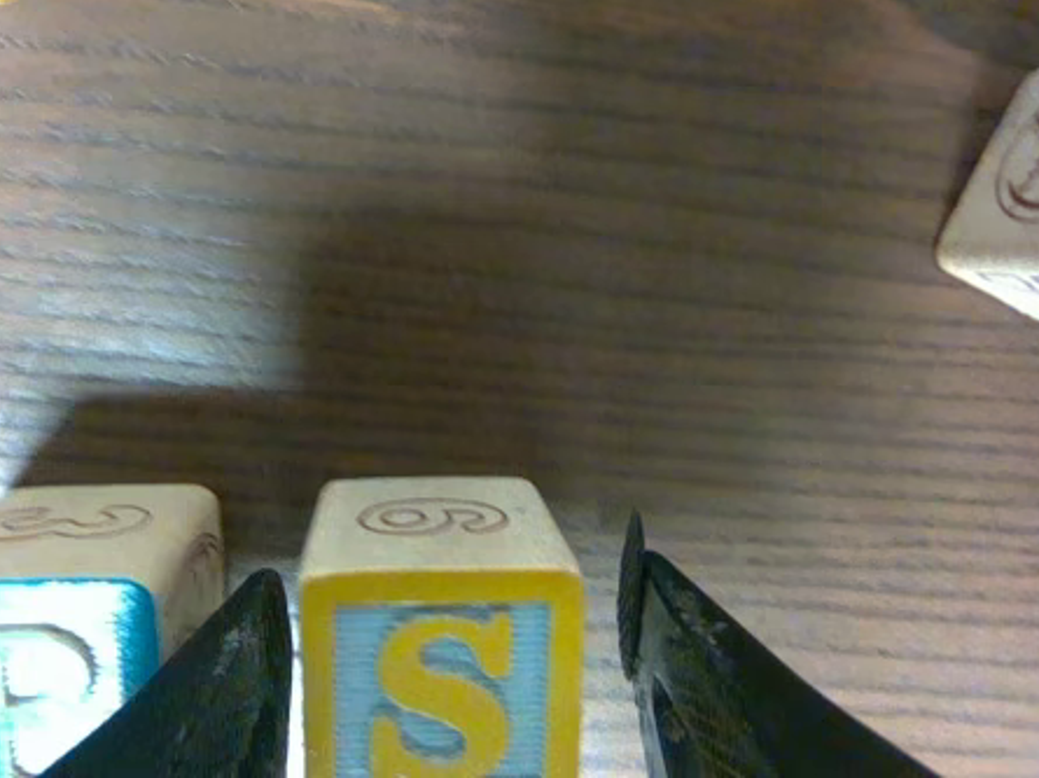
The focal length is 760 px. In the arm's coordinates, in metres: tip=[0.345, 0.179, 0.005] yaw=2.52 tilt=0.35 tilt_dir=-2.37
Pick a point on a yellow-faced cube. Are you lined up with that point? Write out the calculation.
Yellow-faced cube: pixel (440, 582)
Going straight down, the gripper lands at: (439, 631)
Error right in the image ≈ -0.002 m
Error up in the image ≈ 0.012 m
Image right, in the arm's axes = (cos(yaw), sin(yaw)) = (cos(2.52), sin(2.52)) = (-0.813, 0.582)
Image up, in the arm's axes = (-sin(yaw), cos(yaw)) = (-0.582, -0.813)
Move = error right · image right + error up · image up = -0.002 · (-0.813, 0.582) + 0.012 · (-0.582, -0.813) = (-0.005, -0.011) m
Target = tip + move = (0.345, 0.179) + (-0.005, -0.011) = (0.340, 0.168) m
Length of the move = √((-0.005)² + (-0.011)²) = 0.012 m
Lined up (within 0.02 m)? 0.012 < 0.02, so yes
